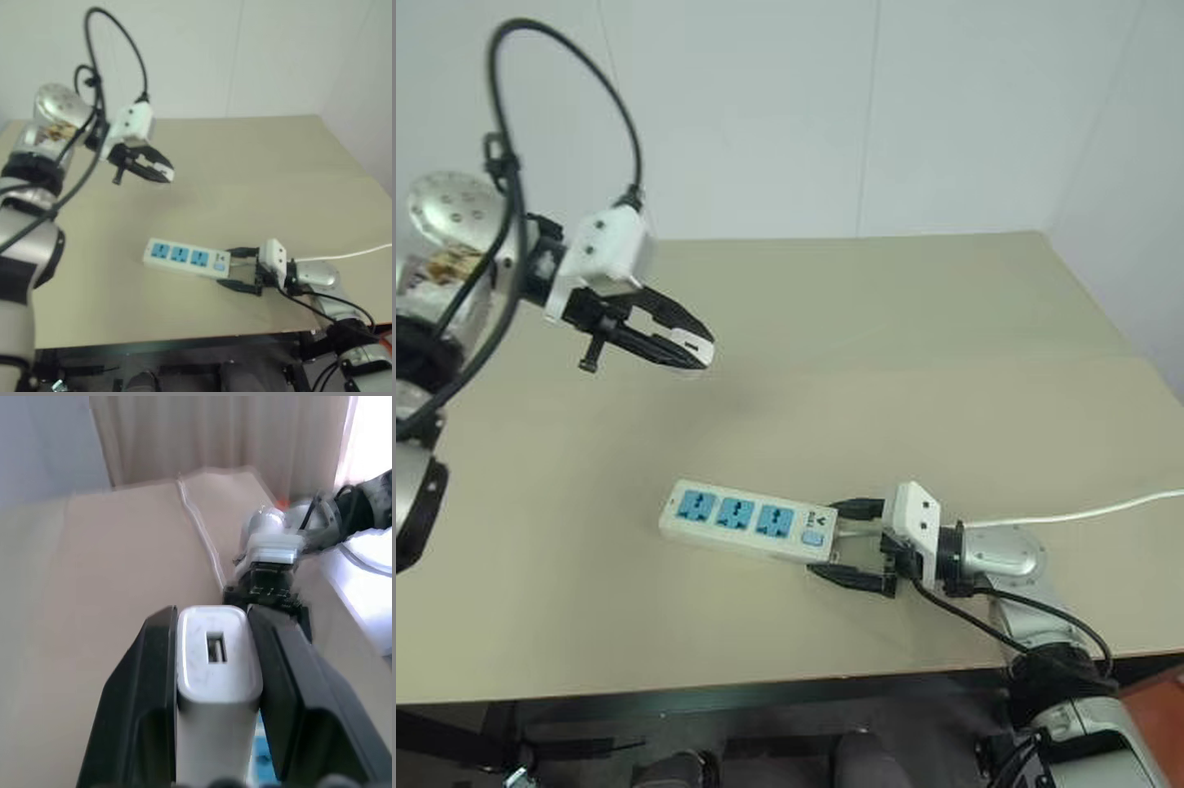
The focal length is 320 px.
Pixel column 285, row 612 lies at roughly 0.309 m from the camera.
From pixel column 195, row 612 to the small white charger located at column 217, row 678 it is 0.025 m.
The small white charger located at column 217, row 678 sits 0.078 m from the camera.
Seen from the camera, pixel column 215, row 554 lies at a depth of 0.467 m.
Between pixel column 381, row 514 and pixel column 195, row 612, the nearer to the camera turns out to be pixel column 195, row 612.
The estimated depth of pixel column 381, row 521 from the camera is 0.366 m.
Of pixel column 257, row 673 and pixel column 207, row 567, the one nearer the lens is pixel column 257, row 673.
